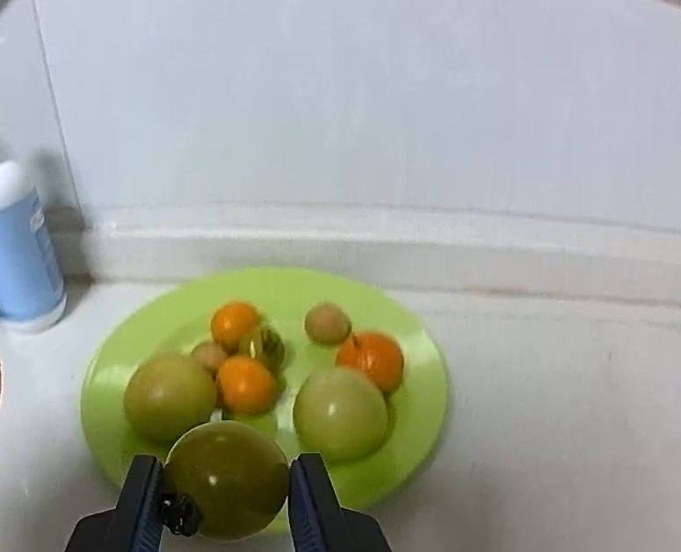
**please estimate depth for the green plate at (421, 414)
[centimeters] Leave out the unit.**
29.5

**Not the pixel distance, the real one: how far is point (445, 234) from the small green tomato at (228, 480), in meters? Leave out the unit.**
0.327

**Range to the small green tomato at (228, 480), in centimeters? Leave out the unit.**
10.6

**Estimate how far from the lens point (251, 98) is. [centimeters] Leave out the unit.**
36.3

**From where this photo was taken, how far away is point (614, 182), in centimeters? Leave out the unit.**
38.7

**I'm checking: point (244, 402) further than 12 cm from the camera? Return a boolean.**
True

